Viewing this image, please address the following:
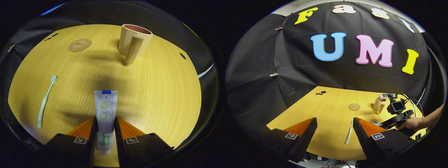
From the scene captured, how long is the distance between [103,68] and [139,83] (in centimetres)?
10.0

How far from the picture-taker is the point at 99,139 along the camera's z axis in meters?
0.10

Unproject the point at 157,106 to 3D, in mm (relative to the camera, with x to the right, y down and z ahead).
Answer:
(112, 60, 151)

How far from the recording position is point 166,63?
214 mm

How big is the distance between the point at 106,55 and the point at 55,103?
202 mm

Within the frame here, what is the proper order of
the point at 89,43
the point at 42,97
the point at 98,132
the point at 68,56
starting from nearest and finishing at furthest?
the point at 98,132, the point at 42,97, the point at 68,56, the point at 89,43

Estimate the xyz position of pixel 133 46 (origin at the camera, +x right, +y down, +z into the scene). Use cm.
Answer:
(4.1, -7.9, 12.1)

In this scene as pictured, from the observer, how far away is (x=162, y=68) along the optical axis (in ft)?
0.66

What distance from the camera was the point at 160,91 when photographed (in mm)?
167

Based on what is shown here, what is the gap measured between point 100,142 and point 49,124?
0.14 metres

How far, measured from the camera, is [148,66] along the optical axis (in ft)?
0.65

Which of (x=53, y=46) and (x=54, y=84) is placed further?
(x=53, y=46)

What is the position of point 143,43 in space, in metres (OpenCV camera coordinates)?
(0.081, -0.114, 0.151)

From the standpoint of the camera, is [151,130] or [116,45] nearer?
[151,130]

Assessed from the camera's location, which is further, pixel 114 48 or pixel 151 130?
pixel 114 48

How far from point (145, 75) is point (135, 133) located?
6.14 inches

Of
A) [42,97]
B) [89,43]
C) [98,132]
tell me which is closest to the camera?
[98,132]

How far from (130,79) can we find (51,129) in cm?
24.8

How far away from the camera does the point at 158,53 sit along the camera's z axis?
233mm

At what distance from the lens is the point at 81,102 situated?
14.6 centimetres

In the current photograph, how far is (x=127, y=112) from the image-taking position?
143 mm

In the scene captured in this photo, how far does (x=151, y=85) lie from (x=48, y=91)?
267 millimetres

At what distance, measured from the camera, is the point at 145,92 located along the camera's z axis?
163 millimetres
